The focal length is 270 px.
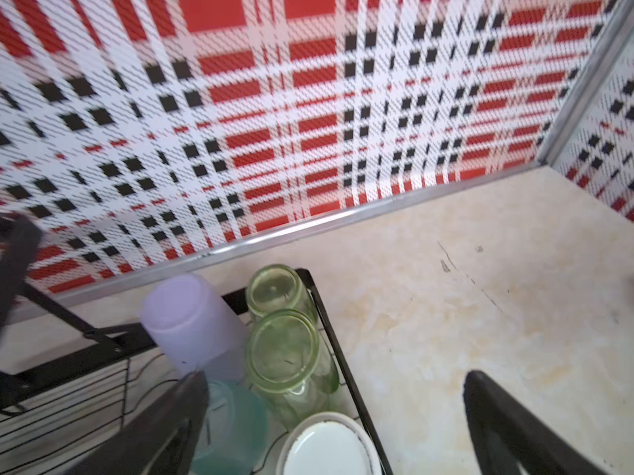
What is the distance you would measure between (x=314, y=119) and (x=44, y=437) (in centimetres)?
51.8

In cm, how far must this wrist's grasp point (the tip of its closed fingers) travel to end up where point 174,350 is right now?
21.8

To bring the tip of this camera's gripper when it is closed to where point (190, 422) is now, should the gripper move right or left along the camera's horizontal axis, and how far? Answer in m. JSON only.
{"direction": "left", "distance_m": 0.048}

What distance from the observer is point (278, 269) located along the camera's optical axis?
0.321m

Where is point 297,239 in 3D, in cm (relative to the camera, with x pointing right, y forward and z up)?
(-3.4, 51.3, -0.3)

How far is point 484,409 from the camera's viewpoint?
77 mm

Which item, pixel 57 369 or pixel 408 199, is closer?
pixel 57 369

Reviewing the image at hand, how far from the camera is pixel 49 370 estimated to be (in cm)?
33.4

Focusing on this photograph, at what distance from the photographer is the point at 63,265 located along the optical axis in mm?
477

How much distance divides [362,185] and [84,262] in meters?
0.529

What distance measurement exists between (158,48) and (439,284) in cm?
48.1

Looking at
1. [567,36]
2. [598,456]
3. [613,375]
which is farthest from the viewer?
[567,36]

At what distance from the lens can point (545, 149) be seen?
0.604 m

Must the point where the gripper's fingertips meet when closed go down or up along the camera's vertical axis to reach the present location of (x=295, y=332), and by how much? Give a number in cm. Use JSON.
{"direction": "down", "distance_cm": 2.2}

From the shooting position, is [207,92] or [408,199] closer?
[207,92]

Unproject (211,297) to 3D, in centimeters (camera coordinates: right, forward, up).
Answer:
(-10.2, 26.9, -5.5)

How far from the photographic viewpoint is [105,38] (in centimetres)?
30.0

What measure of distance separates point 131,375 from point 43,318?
0.725 ft

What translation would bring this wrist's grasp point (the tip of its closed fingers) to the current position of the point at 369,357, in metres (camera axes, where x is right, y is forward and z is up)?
(0.067, 0.265, -0.103)

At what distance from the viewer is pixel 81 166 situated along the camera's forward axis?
1.250 ft

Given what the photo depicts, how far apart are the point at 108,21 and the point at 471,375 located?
425 millimetres

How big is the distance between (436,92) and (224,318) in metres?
0.482

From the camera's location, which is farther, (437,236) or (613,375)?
(437,236)

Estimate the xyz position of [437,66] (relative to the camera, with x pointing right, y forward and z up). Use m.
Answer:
(0.202, 0.433, 0.268)

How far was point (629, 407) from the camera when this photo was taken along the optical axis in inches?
11.55

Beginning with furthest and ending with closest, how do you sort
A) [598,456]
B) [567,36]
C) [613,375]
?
[567,36] > [613,375] > [598,456]

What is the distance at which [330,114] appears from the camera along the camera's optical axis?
44.0cm
